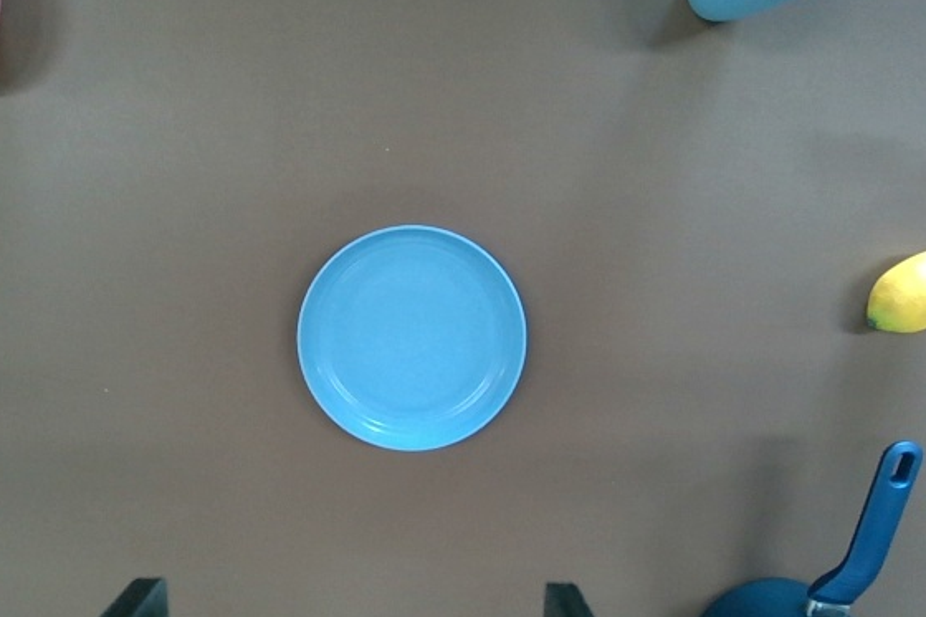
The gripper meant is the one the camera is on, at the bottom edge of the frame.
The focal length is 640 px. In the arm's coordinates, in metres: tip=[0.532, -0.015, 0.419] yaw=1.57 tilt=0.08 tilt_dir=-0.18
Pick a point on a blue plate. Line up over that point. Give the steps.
Blue plate: pixel (412, 320)
Going straight down, the gripper lands at: (394, 339)
Offset right in the image ≈ 0.017 m
Offset up in the image ≈ 0.018 m
Image right, in the arm's axes = (cos(yaw), sin(yaw)) = (cos(1.57), sin(1.57)) = (0.001, 1.000)
Image up, in the arm's axes = (-sin(yaw), cos(yaw)) = (-1.000, 0.001)
Move = offset right × image right + offset up × image up = 0.017 × (0.001, 1.000) + 0.018 × (-1.000, 0.001) = (-0.018, 0.017) m
Target = tip + move = (0.532, -0.015) + (-0.018, 0.017) = (0.514, 0.002) m
Length of the move = √((-0.018)² + 0.017²) = 0.025 m
Lined up to begin with (within 0.02 m)? 0.025 ≥ 0.02, so no
